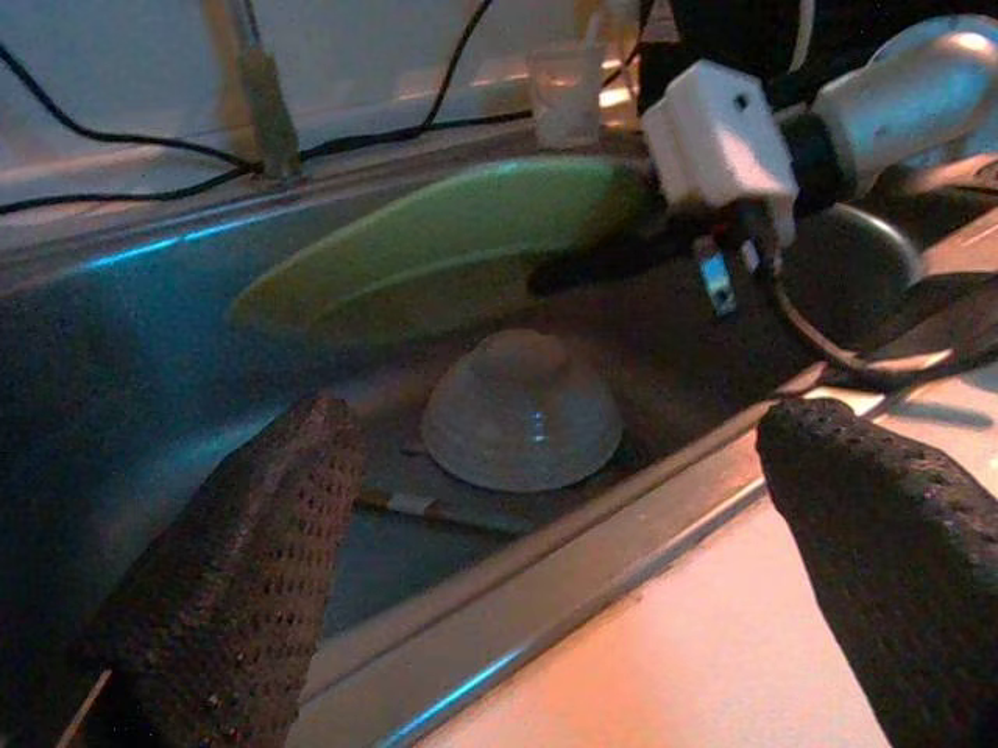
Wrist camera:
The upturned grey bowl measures 13.1 centimeters across.
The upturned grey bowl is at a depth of 45.7 centimeters.
